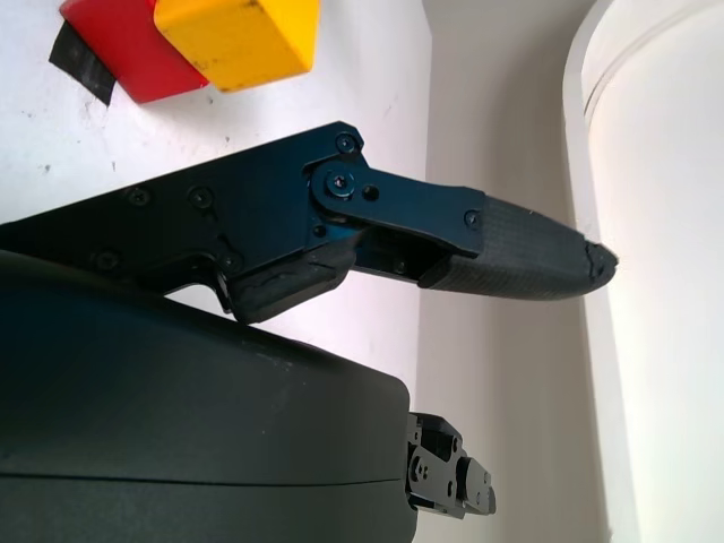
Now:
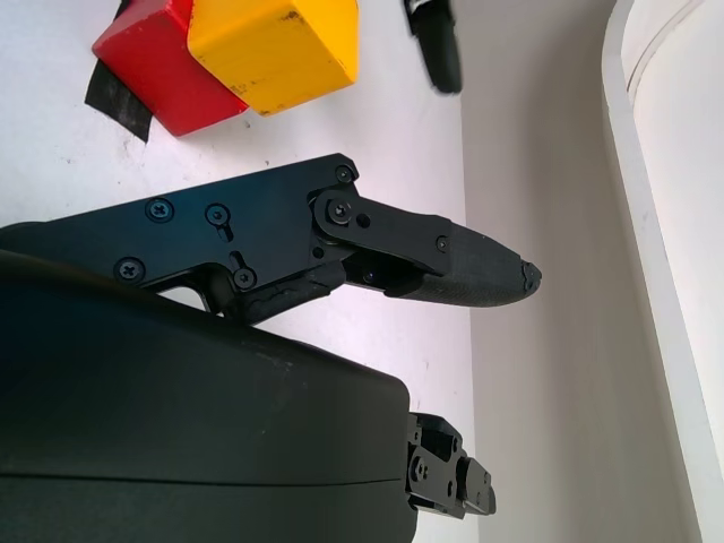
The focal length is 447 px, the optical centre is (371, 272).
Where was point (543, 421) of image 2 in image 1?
[482, 413]
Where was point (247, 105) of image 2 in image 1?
[208, 81]
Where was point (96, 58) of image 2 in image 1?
[63, 19]
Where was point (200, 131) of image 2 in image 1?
[162, 101]
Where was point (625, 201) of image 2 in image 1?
[572, 211]
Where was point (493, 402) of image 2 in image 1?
[437, 392]
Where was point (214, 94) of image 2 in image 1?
[177, 67]
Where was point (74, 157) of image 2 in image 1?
[34, 112]
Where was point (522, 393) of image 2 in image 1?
[464, 385]
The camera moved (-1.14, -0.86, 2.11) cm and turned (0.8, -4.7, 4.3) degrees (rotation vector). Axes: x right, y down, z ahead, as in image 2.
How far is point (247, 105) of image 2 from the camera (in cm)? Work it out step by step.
In image 1: (208, 81)
Lens distortion: small
With the camera's turn undone = (208, 81) rotated by (-0.8, 4.7, -4.3) degrees = (236, 104)
Shift in x = 236 - 247 = -11 px
Pixels from centre = 236 - 371 = -135 px
Depth = (focal length * move right - pixels from centre * move ahead) / shift = (447 * (-1.14) - (-135) * 2.11) / (-11) = (-509.58 - (-284.85)) / (-11) = -224.73 / (-11) = 20.4 cm
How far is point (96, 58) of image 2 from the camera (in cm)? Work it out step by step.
In image 1: (63, 19)
Lens distortion: small
With the camera's turn undone = (63, 19) rotated by (-0.8, 4.7, -4.3) degrees = (100, 61)
Shift in x = 100 - 96 = 4 px, too small to triangulate
Depth by eye ≈ 18.7 cm
